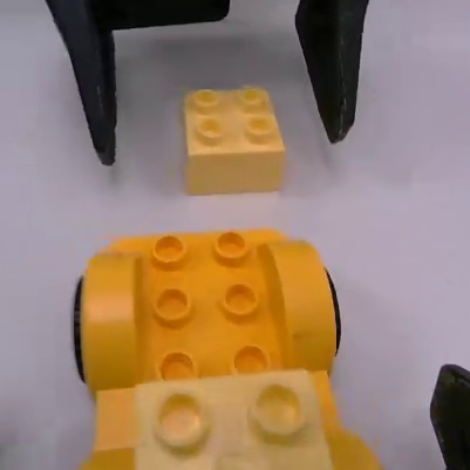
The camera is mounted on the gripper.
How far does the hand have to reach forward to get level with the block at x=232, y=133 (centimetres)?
~8.3 cm
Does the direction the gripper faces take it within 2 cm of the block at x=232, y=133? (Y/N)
N
